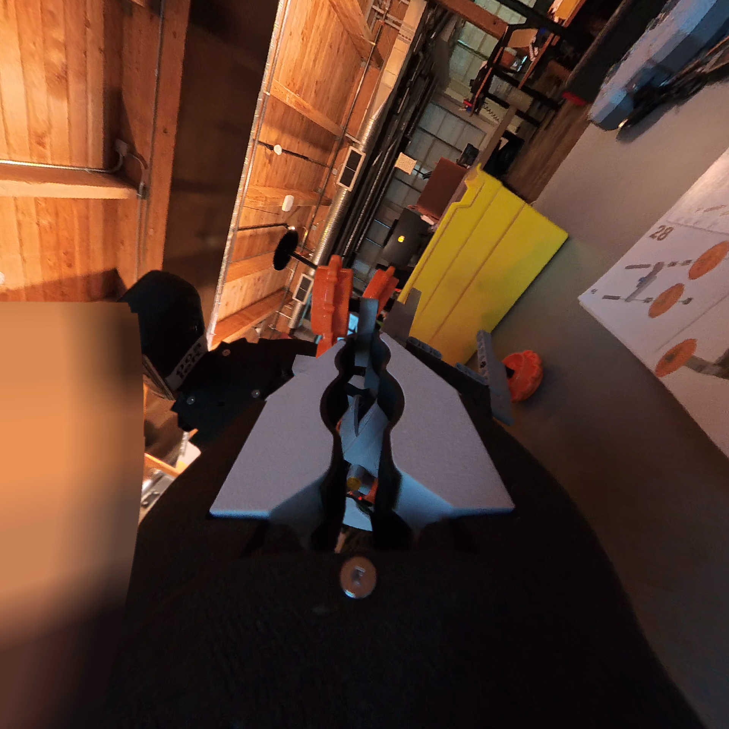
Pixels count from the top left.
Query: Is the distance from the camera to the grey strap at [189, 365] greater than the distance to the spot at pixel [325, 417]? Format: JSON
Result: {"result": true}
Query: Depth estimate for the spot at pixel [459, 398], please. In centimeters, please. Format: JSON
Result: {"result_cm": 9.5}
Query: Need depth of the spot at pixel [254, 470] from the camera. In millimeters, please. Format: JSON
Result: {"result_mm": 72}
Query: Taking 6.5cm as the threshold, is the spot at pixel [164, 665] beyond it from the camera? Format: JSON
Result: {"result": false}
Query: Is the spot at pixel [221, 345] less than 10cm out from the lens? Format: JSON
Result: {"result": false}
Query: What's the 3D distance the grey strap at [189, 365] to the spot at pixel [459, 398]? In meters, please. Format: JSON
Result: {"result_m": 0.178}
